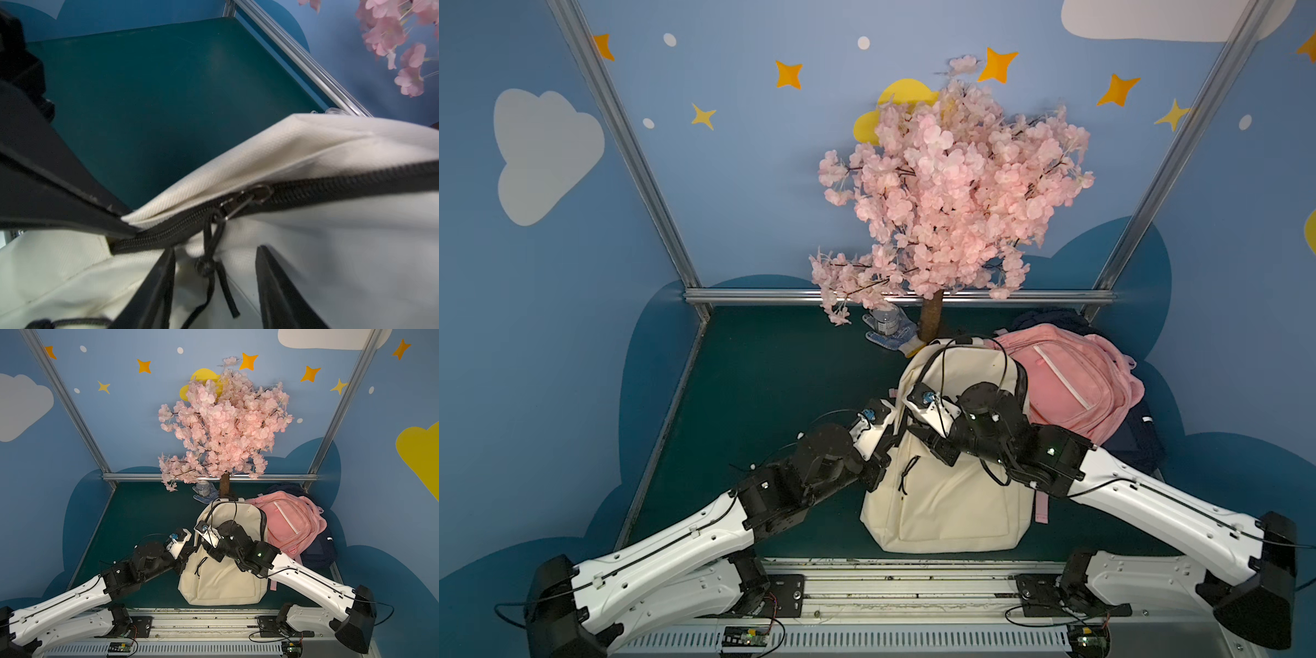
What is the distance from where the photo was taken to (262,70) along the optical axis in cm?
60.5

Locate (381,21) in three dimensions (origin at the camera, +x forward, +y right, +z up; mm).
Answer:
(209, 181, 150)

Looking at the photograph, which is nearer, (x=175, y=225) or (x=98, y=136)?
(x=175, y=225)

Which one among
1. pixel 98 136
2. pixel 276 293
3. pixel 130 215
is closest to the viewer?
pixel 276 293

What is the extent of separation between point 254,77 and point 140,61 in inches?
13.26

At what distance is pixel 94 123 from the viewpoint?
1.211 feet

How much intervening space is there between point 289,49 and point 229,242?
2.132 feet

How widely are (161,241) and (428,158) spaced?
0.12 m

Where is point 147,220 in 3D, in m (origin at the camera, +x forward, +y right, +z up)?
(0.094, -0.037, -0.027)

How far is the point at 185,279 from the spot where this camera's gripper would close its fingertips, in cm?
2.3

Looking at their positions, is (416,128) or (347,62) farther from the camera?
(347,62)

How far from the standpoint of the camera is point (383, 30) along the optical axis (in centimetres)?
21.3

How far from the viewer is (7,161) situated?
5.9cm

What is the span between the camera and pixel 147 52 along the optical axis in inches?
20.03

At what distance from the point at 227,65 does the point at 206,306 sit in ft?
1.95

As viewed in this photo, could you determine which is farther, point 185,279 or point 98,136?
point 98,136

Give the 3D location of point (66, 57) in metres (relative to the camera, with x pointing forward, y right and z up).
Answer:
(0.426, -0.376, 0.246)

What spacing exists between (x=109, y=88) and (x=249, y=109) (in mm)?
351

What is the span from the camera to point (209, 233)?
0.10 meters

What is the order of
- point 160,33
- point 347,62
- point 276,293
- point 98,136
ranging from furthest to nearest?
point 160,33, point 347,62, point 98,136, point 276,293

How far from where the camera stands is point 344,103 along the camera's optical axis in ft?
1.69

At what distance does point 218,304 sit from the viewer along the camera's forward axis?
10.7 cm

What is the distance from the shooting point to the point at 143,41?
525mm

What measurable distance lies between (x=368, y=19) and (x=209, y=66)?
16.02 inches

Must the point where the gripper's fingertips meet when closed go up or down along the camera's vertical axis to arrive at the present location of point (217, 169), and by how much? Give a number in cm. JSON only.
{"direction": "up", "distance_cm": 4.6}

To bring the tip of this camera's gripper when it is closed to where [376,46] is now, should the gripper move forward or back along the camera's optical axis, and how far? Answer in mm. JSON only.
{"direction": "forward", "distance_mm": 128}

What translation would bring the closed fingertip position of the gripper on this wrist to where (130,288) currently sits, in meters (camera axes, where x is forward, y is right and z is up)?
(0.013, -0.050, -0.021)
